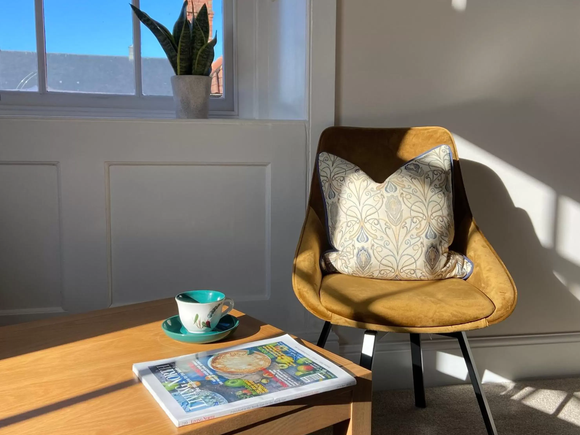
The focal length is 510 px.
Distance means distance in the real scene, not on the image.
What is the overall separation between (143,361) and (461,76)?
1.46 metres

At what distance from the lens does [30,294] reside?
5.34ft

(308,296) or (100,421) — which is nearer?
(100,421)

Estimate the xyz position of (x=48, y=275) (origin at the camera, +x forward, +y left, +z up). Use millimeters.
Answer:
(1634, 770, -186)

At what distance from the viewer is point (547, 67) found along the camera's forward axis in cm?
183

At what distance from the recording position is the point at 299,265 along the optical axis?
132 cm

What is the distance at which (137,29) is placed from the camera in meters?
1.96

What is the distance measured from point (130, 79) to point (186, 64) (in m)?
0.36

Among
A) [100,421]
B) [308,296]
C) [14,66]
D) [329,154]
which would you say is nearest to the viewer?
[100,421]

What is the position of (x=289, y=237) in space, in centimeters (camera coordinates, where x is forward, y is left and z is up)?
(179, 0, -7)

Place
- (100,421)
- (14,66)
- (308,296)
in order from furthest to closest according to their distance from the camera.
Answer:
(14,66)
(308,296)
(100,421)

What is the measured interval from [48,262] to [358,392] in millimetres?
1217

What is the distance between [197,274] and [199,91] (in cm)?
63

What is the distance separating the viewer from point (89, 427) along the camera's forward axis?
64cm

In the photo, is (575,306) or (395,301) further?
(575,306)

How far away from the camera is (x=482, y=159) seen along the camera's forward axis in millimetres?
1825

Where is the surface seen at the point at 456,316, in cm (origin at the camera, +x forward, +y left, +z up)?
(120, -39, -23)

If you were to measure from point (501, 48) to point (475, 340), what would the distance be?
1041 millimetres

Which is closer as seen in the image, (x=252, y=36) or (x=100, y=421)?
(x=100, y=421)

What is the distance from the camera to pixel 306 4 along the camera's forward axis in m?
1.68

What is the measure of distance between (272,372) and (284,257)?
101 cm

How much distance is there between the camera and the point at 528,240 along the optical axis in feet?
6.15

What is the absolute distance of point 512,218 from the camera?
73.2 inches
